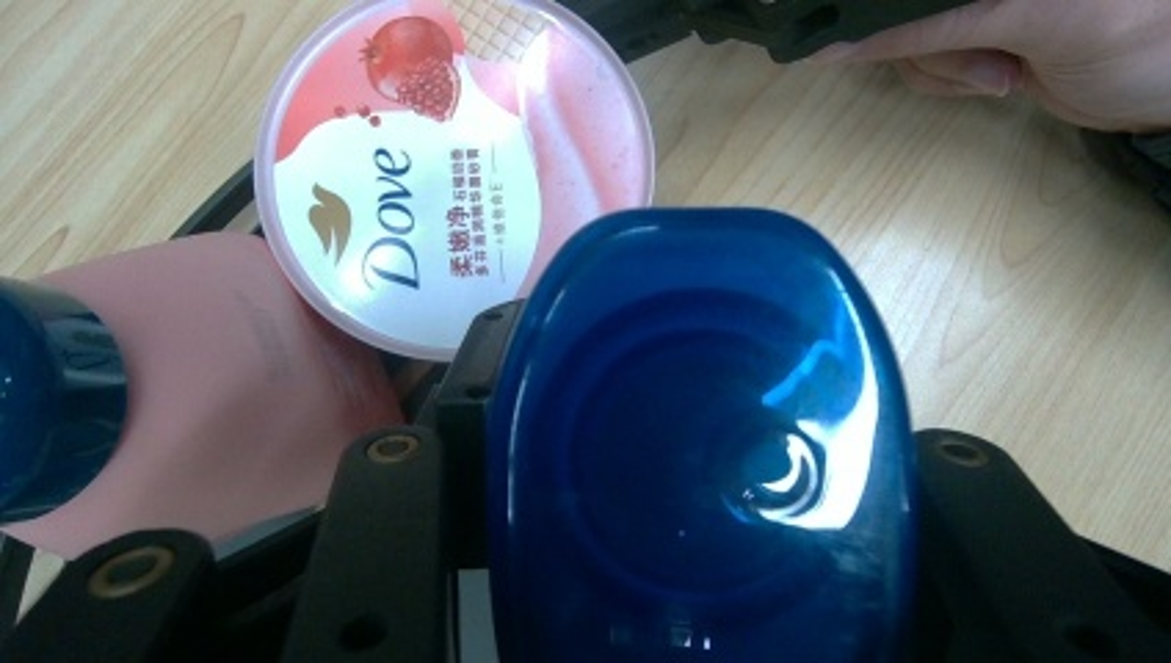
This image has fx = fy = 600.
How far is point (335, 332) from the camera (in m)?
0.144
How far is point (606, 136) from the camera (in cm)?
14.5
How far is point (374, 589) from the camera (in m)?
0.054
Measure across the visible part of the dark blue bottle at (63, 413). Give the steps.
Actual size ~ 3.2 cm
Endpoints: (63, 294), (63, 501)
Size in pixels = 501 - 294 = 207 px
